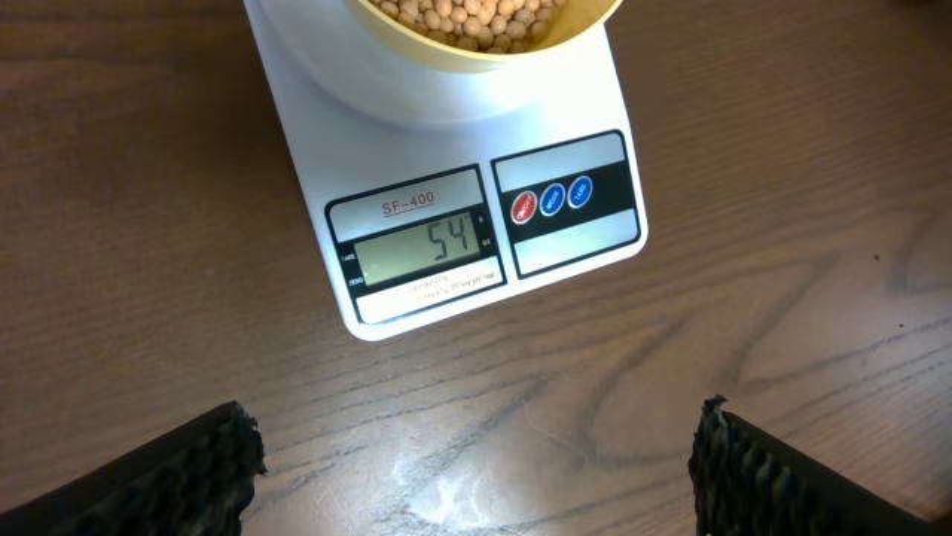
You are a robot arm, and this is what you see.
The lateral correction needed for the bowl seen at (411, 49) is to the left.
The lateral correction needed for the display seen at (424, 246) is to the left.
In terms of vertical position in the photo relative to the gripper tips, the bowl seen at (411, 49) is further up.
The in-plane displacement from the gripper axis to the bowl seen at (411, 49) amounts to 2.1 cm left and 6.7 cm up.
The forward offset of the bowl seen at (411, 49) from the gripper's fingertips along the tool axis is 9.3 cm.
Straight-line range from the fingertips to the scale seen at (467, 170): 13.7 cm.
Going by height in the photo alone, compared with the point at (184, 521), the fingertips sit higher.
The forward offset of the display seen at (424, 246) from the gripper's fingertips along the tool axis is 12.1 cm.
